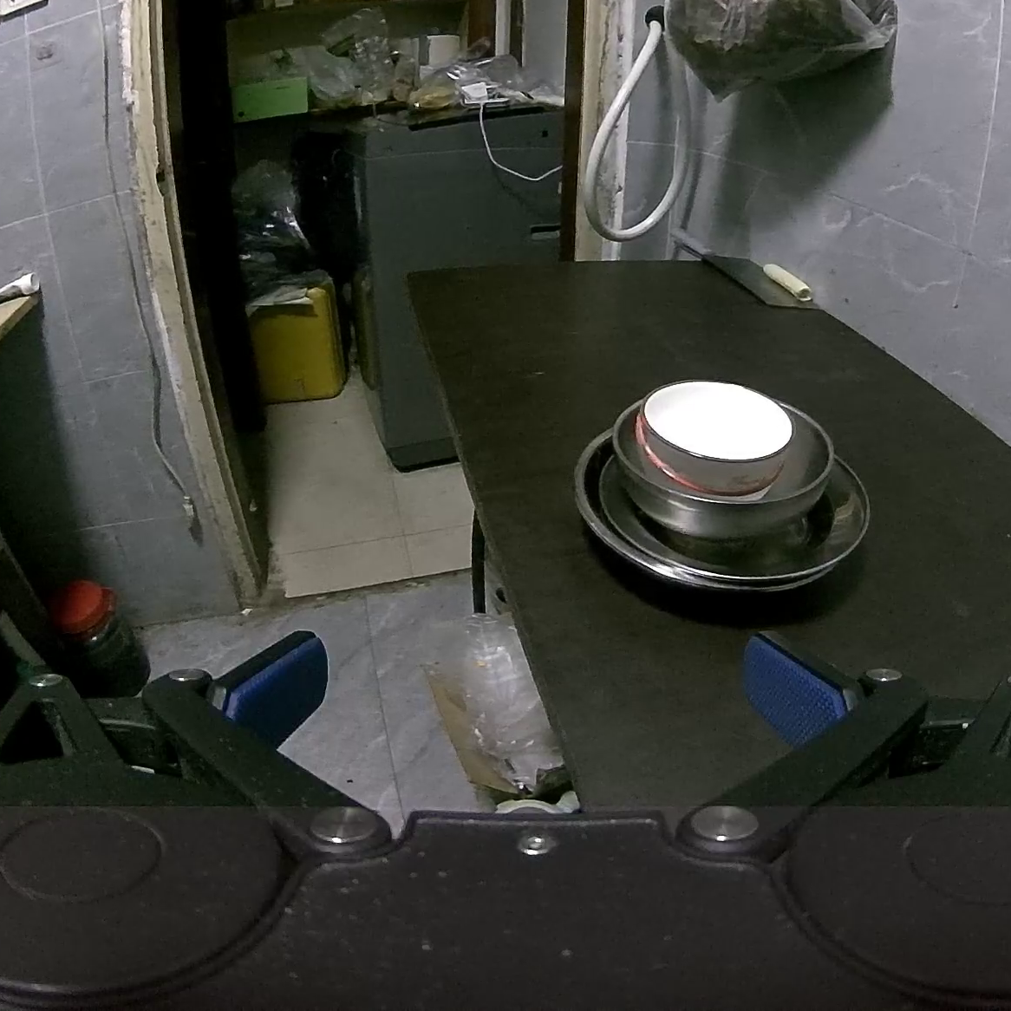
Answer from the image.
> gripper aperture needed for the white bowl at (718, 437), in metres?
0.081
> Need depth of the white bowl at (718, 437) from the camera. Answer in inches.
13.1
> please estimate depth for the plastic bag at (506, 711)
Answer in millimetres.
723
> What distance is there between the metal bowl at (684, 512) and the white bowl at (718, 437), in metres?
0.045
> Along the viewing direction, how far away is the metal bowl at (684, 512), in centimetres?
32.3
